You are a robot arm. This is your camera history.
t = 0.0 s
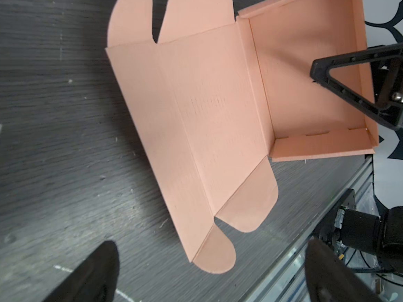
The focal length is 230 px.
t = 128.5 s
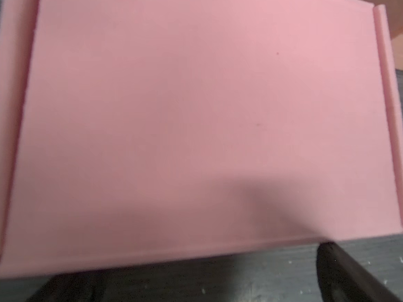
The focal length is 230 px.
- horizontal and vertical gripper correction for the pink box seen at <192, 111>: left by 0.2 inches; up by 2.1 inches
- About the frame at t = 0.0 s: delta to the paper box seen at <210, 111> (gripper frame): right by 0.1 inches; up by 0.1 inches; forward by 5.1 inches
